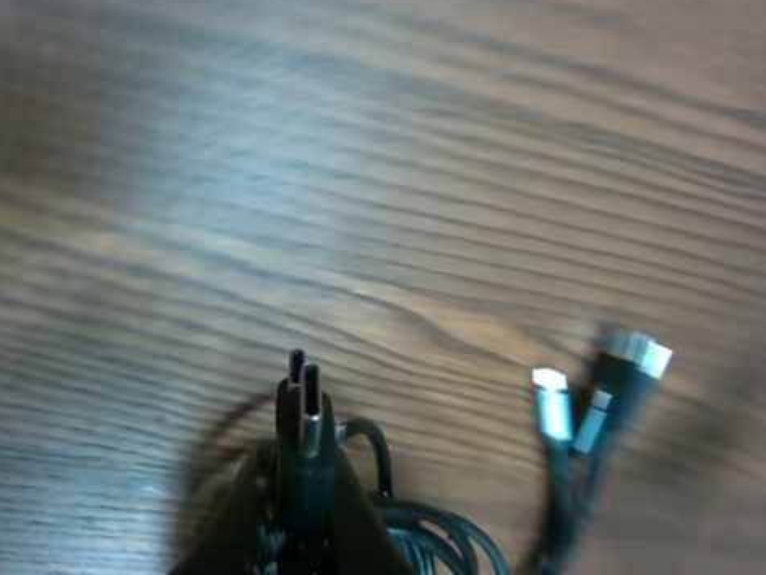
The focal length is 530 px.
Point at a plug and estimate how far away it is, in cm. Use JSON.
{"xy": [630, 363], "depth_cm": 22.4}
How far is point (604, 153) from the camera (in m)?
0.202
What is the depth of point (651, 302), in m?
0.226
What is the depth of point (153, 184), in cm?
14.9
